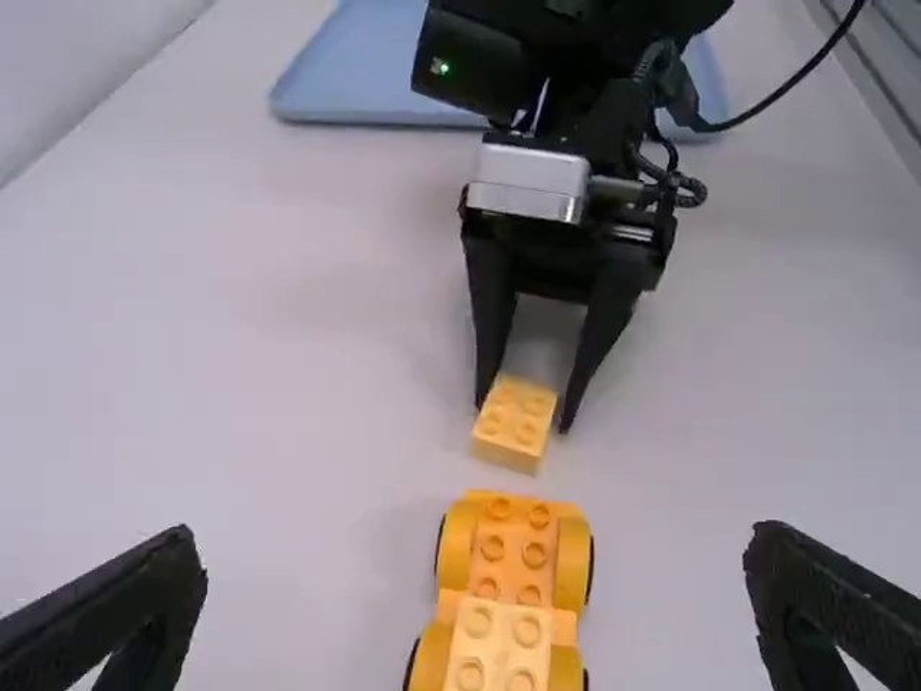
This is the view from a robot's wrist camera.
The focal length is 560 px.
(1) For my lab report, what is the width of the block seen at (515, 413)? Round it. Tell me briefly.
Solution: Approximately 3 cm.
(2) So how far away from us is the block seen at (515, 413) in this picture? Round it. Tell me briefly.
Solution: 26 cm.
